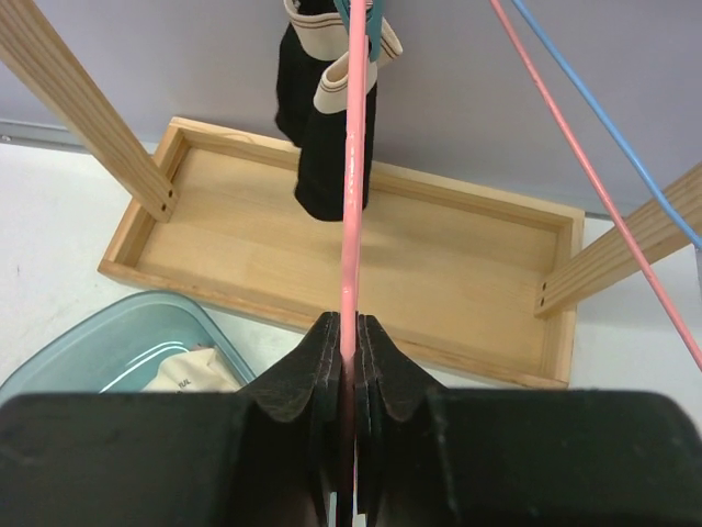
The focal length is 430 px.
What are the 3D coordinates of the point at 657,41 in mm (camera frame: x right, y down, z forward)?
(272, -194, 376)

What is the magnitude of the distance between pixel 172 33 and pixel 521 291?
1.674 feet

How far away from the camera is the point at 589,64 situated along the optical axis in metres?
0.409

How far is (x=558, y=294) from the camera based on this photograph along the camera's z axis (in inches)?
19.26

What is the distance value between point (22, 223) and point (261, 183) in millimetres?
338

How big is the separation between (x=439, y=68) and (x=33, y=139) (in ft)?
1.989

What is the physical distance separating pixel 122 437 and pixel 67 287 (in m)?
0.644

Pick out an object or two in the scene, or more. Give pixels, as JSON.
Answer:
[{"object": "pink hanger", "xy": [353, 165]}]

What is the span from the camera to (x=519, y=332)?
0.540 m

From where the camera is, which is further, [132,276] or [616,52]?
[132,276]

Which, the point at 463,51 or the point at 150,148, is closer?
the point at 463,51

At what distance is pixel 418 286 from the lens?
56.1 cm

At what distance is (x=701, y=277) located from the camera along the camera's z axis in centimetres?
56.6

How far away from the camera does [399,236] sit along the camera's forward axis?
1.915ft

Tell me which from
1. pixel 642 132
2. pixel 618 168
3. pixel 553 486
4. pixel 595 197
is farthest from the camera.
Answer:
pixel 595 197

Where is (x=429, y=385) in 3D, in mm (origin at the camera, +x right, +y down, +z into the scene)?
(15, 23, 81)

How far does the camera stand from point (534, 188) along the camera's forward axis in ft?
2.015

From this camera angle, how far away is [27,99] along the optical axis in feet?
1.975
